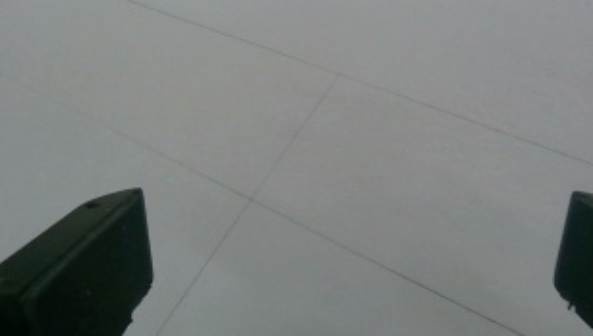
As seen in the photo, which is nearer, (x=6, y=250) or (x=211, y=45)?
(x=6, y=250)

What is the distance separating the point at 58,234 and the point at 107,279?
0.011 m

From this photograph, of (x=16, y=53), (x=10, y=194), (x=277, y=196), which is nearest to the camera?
(x=277, y=196)

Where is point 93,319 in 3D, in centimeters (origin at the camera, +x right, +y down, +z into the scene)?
(-3.4, 2.6, 7.1)

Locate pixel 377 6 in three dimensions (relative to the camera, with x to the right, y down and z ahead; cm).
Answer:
(5.3, -10.5, 27.5)

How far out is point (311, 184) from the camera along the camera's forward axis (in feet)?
0.701

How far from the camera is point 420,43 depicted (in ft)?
0.832

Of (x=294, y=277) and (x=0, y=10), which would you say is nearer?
(x=294, y=277)

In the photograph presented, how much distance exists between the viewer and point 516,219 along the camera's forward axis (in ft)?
0.622

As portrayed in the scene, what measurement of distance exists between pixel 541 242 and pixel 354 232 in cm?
8.4

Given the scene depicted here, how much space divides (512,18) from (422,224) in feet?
0.498

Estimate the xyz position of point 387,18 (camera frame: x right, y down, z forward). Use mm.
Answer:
(58, -95, 268)

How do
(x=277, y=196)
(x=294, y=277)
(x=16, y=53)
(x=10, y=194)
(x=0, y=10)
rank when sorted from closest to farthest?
(x=294, y=277) < (x=277, y=196) < (x=10, y=194) < (x=16, y=53) < (x=0, y=10)

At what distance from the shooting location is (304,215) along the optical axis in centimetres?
20.6

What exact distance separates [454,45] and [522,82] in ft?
0.146

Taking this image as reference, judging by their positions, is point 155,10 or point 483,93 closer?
point 483,93

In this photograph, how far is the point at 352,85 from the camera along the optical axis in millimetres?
243

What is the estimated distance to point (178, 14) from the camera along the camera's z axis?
296 millimetres

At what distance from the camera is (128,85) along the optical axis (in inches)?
10.51

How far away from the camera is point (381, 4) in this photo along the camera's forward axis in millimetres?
275

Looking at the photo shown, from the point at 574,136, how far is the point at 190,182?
0.200 m

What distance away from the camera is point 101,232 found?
7.3 cm

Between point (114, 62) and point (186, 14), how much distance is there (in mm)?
58
